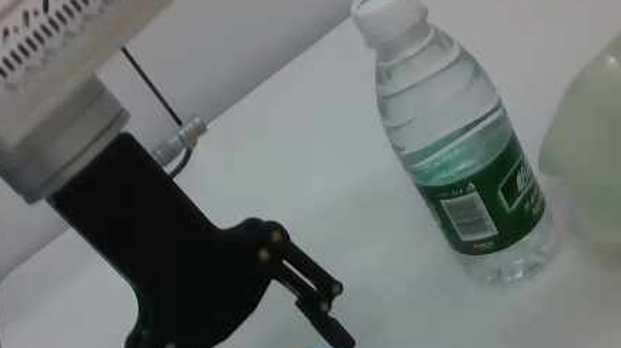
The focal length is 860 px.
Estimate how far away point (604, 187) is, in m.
0.458
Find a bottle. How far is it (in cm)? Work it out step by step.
Position in the image: (448, 130)
Endpoints: (396, 153), (503, 106)
Size in pixels = √((503 - 396)² + (153 - 106)²) = 117 px
Physical size ≈ 5.8 cm
Depth = focal length · physical size / size in pixels = 860 · 5.8 / 117 = 42.6 cm
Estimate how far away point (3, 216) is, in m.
0.827
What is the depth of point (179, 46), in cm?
83.3
